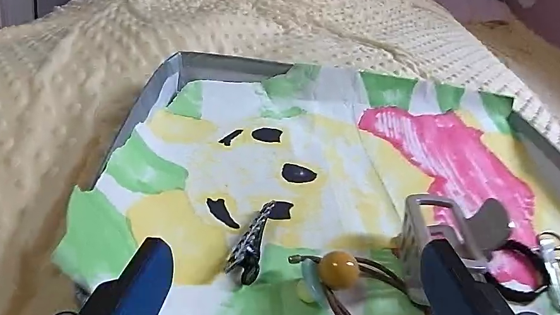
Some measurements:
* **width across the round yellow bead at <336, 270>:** 1.8 cm
